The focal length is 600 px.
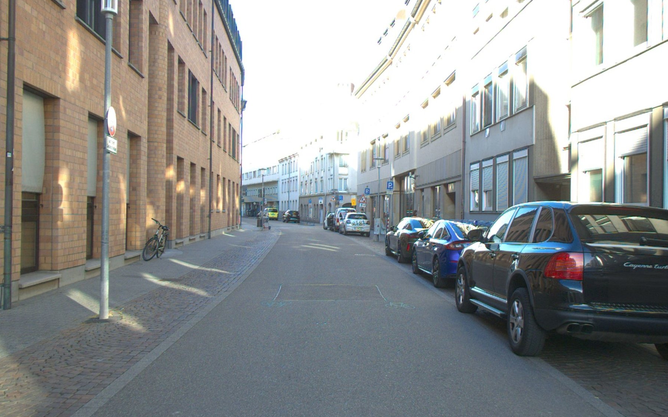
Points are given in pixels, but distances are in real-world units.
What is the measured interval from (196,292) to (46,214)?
3.14 metres

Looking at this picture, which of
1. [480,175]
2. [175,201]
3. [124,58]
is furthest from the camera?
[175,201]

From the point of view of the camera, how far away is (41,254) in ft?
37.2

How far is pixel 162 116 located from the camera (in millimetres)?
20025

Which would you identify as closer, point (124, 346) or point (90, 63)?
point (124, 346)

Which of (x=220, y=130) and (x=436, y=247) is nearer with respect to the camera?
(x=436, y=247)

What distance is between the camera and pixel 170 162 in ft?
74.0

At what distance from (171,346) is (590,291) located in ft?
15.0

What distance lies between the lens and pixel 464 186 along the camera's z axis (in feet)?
74.6

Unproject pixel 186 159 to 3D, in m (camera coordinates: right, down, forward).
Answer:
(-6.17, -1.96, 25.12)

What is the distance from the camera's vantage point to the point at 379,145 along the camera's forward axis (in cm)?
4822

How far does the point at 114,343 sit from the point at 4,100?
456 cm

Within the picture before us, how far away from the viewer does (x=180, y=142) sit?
939 inches

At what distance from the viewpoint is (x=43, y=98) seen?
11197 mm

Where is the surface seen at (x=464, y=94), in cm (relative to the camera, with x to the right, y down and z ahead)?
(499, -414, 2281)

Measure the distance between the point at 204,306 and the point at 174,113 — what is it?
14.4m

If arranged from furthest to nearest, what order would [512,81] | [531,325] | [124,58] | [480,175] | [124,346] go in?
1. [480,175]
2. [512,81]
3. [124,58]
4. [124,346]
5. [531,325]

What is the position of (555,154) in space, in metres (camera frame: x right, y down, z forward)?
(5.70, -1.34, 15.39)

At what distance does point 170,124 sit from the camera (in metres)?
22.6

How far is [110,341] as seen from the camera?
23.2 feet

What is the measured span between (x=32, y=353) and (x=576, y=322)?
5.73 metres

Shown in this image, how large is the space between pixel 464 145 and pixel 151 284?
45.4ft

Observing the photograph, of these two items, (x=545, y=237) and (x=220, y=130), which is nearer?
(x=545, y=237)
